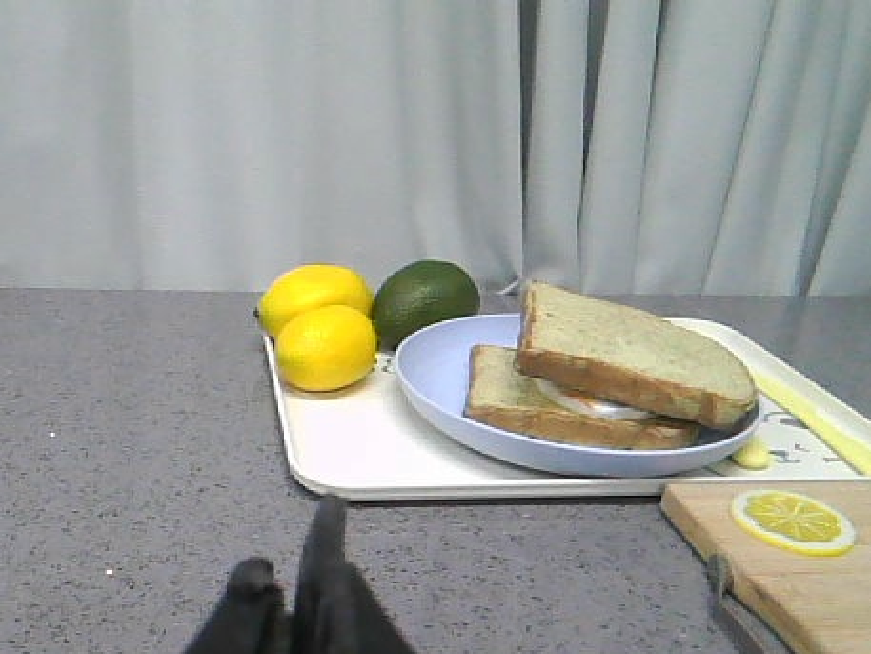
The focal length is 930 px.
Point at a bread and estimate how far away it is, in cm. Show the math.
Pixel: (612, 351)
Opposite edges: (522, 324), (754, 393)
Apparent span = sqrt((754 - 522)**2 + (393 - 324)**2) = 242 px
Actual span ~ 14.0 cm
Depth = focal length * actual span / apparent span = 930 * 14.0 / 242 = 53.8 cm
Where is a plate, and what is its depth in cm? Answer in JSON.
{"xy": [433, 357], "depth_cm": 65.1}
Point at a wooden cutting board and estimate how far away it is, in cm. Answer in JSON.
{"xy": [841, 611], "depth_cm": 41.6}
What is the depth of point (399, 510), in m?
0.506
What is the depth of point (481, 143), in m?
0.797
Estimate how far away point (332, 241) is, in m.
0.827
